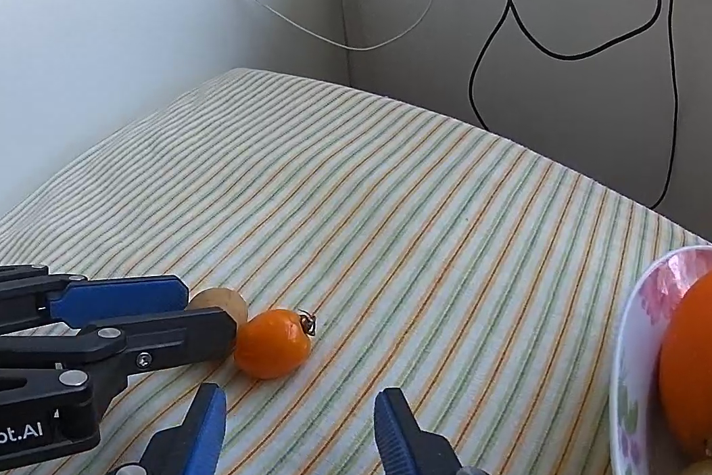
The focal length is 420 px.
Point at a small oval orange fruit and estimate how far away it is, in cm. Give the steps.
Position in the image: (275, 342)
Endpoints: (236, 337), (310, 350)
Apparent span = √((310 - 236)² + (350 - 337)²) = 75 px
Physical span ≈ 2.7 cm
Depth = focal length × physical span / apparent span = 420 × 2.7 / 75 = 15.1 cm
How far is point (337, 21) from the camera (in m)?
0.45
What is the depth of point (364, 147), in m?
0.24
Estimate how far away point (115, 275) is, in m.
0.20
